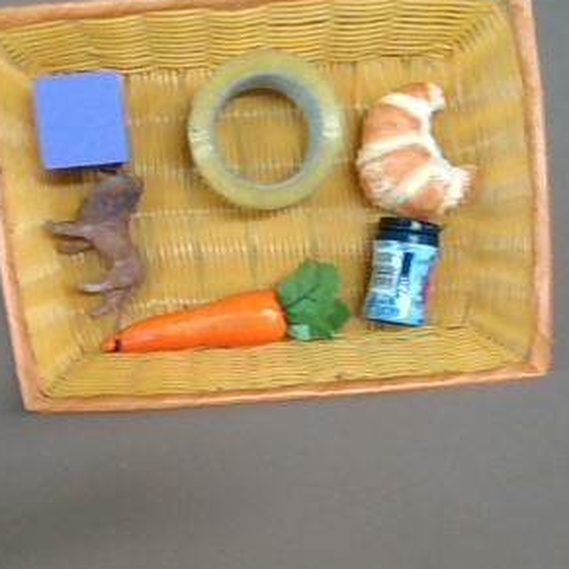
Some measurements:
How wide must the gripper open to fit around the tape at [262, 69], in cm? 10.9
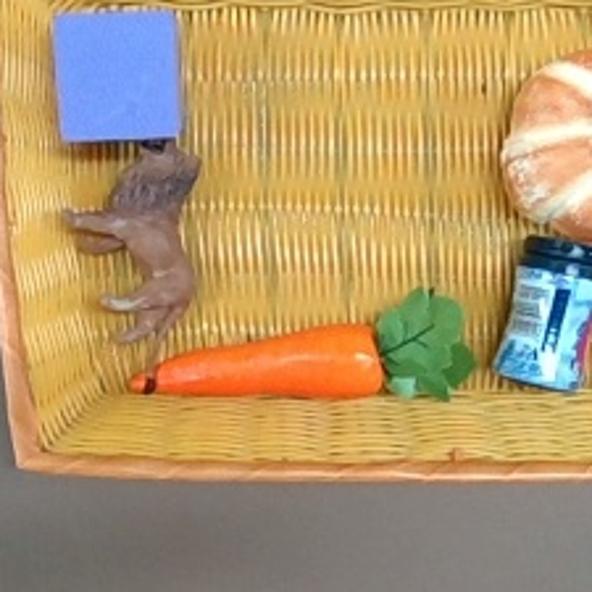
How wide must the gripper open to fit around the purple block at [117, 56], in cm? 6.0
